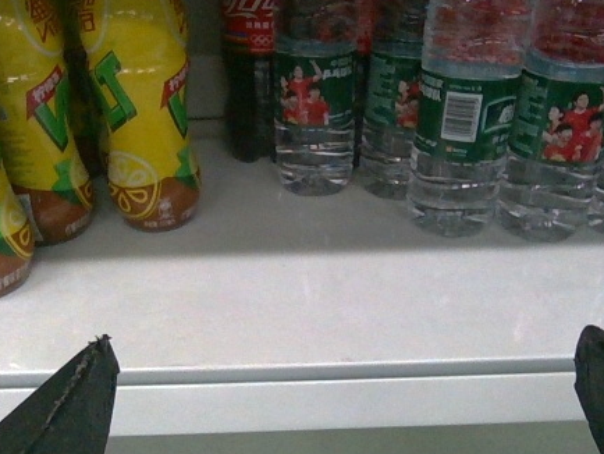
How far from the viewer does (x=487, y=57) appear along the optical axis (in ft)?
1.130

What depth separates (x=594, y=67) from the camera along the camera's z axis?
0.337 m

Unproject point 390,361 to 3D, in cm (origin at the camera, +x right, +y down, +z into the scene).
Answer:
(4.7, 7.2, 29.7)

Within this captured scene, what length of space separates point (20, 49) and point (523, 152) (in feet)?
1.055

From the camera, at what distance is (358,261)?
1.249 feet

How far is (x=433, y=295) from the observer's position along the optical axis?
1.140 ft

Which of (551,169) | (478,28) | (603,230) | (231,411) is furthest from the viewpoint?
(603,230)

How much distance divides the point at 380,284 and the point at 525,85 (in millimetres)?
158

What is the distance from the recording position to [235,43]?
46.3 centimetres

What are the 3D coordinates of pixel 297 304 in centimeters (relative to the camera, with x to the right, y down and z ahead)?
(-0.3, 4.7, 33.9)

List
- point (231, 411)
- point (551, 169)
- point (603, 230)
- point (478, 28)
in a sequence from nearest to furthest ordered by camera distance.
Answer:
point (231, 411)
point (478, 28)
point (551, 169)
point (603, 230)

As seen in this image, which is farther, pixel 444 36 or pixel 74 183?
pixel 74 183

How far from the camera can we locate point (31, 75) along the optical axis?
0.335 meters

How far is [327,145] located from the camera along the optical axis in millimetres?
442

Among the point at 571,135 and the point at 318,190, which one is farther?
the point at 318,190

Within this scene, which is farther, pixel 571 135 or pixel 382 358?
pixel 571 135

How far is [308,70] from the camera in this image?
410mm

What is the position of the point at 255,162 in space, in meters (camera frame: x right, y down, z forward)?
(-0.043, -0.059, 0.524)

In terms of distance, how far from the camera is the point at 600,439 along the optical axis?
3.71 inches

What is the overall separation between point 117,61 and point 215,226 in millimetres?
137

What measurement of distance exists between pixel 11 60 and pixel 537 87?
319 millimetres

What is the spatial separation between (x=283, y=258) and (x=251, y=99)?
0.166 metres

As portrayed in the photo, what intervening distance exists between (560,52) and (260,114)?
0.241 m
